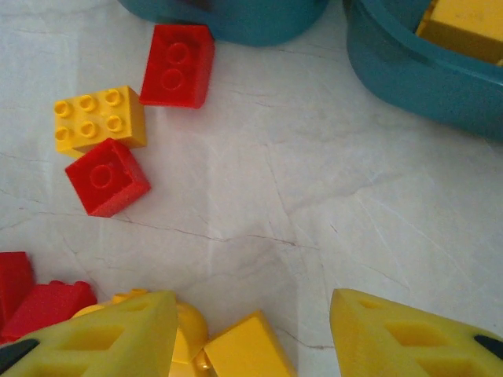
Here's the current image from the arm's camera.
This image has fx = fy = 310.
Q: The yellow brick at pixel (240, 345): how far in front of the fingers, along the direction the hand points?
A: ~0.032 m
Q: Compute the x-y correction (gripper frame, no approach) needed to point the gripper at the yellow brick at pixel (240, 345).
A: Left by 0.005 m, down by 0.060 m
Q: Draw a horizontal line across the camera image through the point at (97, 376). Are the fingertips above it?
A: Yes
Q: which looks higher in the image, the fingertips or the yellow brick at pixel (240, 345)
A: The fingertips
